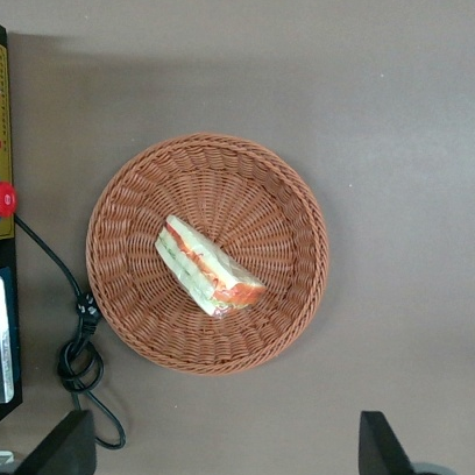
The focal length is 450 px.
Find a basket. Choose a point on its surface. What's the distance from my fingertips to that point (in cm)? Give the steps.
Where the fingertips would meet: pixel (230, 418), depth: about 16.3 cm
Basket: pixel (226, 185), depth: about 56.9 cm
Forward = object depth - fingertip depth = 56.9 - 16.3 = 40.6 cm
Right of the fingertips: about -3.5 cm
Down from the fingertips: about -16.3 cm
Straight-line distance = sqrt(forward^2 + right^2 + down^2) = sqrt(40.6^2 + (-3.5)^2 + (-16.3)^2) = 43.9 cm
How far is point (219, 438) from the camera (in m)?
0.64
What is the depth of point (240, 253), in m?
0.58
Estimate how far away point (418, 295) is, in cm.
60.8
